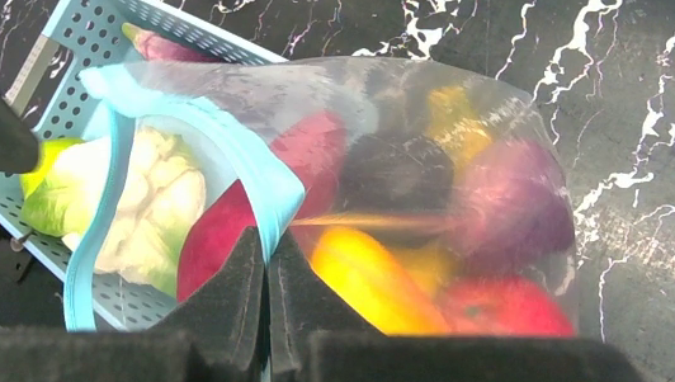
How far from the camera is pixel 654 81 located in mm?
364

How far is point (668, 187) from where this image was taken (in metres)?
0.351

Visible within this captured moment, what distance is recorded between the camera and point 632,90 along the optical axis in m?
0.366

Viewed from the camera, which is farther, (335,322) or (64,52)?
(64,52)

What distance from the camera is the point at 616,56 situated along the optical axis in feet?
1.223

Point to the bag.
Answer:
[466,180]

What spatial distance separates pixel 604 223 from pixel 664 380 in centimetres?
9.1

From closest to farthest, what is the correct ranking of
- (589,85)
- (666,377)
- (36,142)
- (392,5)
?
(36,142), (666,377), (589,85), (392,5)

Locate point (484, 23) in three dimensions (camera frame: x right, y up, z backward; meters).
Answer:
(0.104, 0.120, -0.403)

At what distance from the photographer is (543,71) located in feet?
1.261

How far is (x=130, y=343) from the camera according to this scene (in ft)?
0.111

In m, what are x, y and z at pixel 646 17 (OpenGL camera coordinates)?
(0.197, 0.112, -0.372)

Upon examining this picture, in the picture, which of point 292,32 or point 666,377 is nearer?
point 666,377

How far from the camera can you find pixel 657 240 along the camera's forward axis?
0.348m

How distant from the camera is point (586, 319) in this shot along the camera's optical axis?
350 millimetres

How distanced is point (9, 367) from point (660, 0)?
0.428 metres

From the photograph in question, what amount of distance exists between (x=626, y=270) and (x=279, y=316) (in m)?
0.319

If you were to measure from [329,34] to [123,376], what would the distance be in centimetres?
42.9
